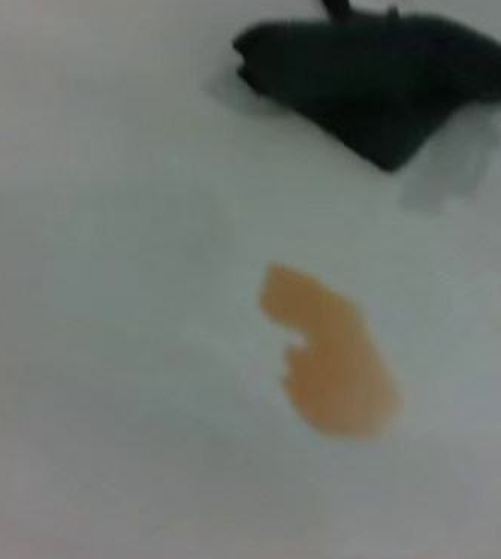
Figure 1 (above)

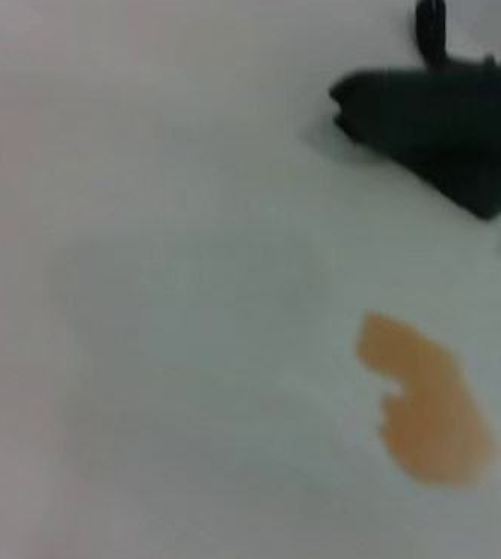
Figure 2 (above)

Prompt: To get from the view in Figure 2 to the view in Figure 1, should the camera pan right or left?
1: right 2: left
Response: 1

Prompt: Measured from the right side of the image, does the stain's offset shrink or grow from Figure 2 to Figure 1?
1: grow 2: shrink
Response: 1

